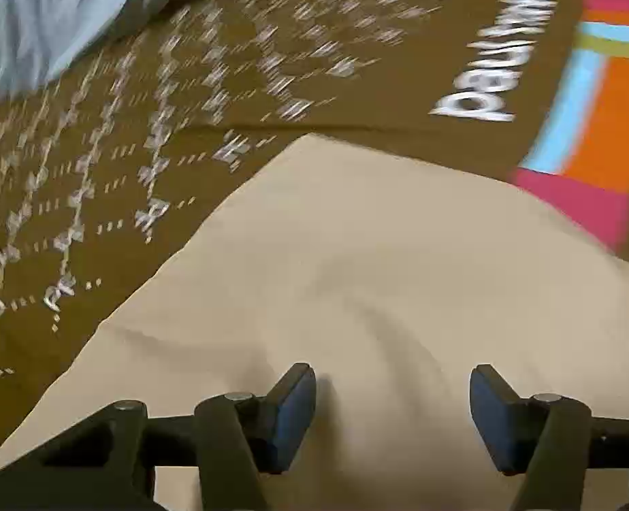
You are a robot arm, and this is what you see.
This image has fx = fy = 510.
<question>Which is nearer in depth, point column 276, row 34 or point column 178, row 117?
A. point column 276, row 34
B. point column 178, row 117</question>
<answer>B</answer>
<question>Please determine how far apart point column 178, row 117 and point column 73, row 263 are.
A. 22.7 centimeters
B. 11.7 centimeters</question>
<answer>A</answer>
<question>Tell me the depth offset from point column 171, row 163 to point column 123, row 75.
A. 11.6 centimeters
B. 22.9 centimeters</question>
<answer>B</answer>
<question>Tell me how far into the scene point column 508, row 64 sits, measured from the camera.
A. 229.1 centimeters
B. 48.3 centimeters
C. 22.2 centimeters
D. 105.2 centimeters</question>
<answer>B</answer>
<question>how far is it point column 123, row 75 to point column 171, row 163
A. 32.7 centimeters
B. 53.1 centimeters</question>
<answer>A</answer>
